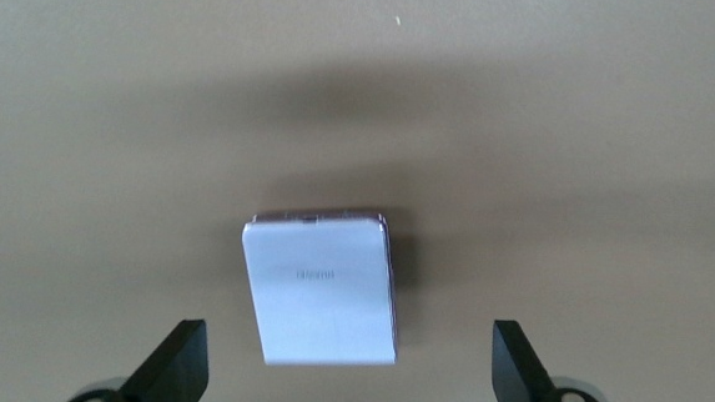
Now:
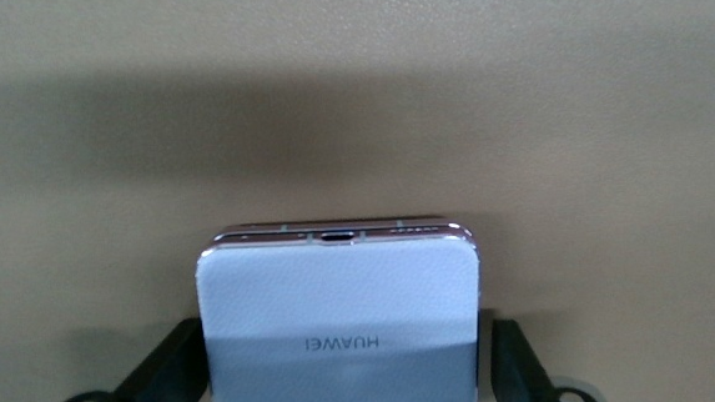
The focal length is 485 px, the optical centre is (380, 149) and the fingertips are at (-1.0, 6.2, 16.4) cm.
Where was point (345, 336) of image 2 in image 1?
[316, 270]
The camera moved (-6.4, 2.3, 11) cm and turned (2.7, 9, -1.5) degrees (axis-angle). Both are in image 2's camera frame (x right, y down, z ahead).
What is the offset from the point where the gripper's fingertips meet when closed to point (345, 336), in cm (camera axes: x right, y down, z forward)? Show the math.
In image 1: (316, 270)
Lens distortion: small
Without the rotation = (316, 270) rotated by (-2.7, -9, 1.5) degrees = (231, 296)
Disparity in x = 231 - 345 = -114 px
Pixels from centre = 231 - 380 = -149 px
Depth = (focal length * move right - pixels from centre * move ahead) / disparity = (485 * (-6.4) - (-149) * 11) / (-114) = (-3104 - (-1639)) / (-114) = -1465 / (-114) = 12.9 cm
Right of the camera = (x - centre x) * depth / focal length = (345 - 380) * 12.9 / 485 = -0.9 cm
Down from the camera = (y - centre y) * depth / focal length = (336 - 149) * 12.9 / 485 = 5.0 cm
From the fingertips = (right, down, depth) - fingertips = (-0.9, 5.0, 12.9) - (-1.0, 6.2, 16.4) = (0.1, -1.2, -3.5) cm
Between the fingers? maybe
